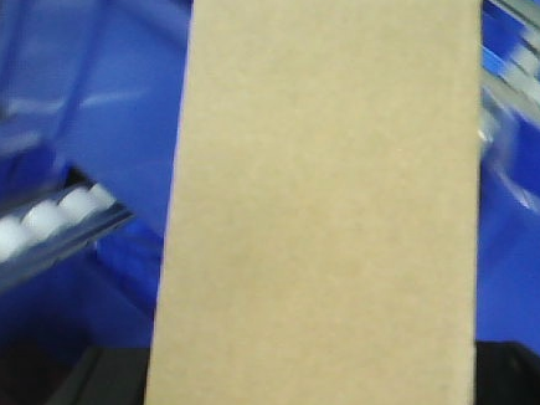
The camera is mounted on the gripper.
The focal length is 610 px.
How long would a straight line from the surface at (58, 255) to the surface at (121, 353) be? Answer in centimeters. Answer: 43.7
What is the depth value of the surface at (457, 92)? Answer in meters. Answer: 0.101
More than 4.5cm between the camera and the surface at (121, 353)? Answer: yes
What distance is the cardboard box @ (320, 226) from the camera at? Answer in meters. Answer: 0.100
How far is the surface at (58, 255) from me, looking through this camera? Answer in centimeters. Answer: 51.4
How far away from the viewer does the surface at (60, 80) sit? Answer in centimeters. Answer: 49.9
